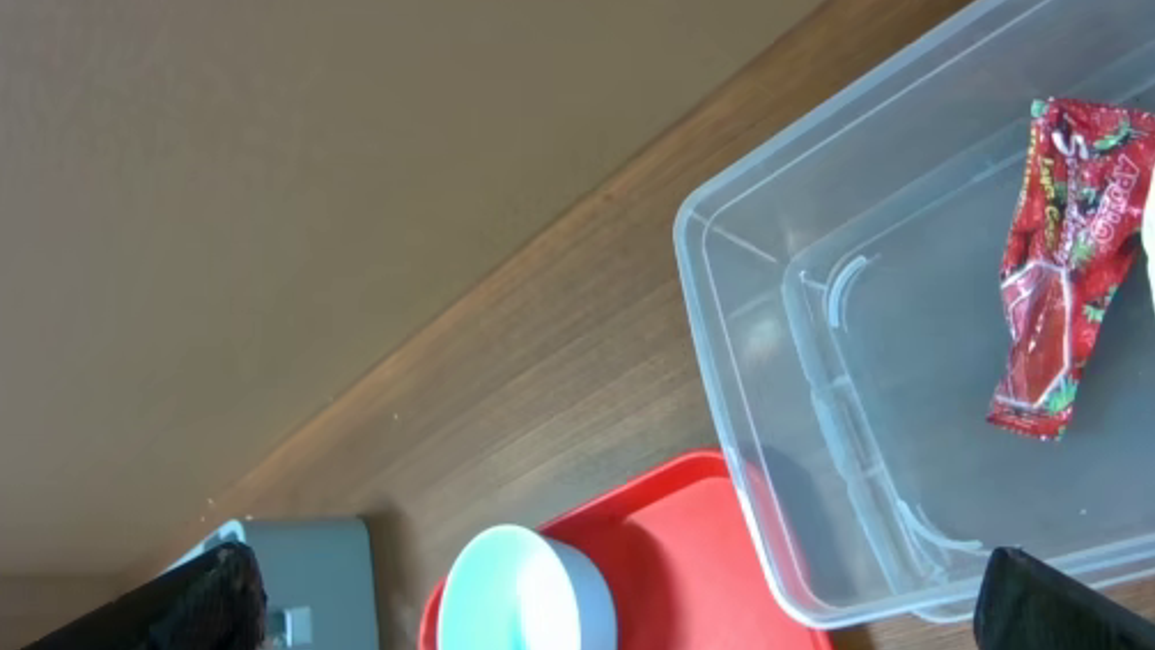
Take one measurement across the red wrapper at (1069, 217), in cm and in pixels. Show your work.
True size ≈ 13.4 cm
Edge pixels: (988, 418), (1114, 107)
Apparent size = √((1114 - 988)² + (418 - 107)²) = 336 px
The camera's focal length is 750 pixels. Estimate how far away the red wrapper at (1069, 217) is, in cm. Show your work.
Distance from the camera = focal length · true size / apparent size = 750 · 13.4 / 336 = 29.9 cm
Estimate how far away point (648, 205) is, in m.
0.489
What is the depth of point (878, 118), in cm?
30.2
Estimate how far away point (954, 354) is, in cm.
33.8
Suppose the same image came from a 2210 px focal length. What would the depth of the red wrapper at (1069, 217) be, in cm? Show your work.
Distance from the camera = focal length · true size / apparent size = 2210 · 13.4 / 336 = 88.1 cm
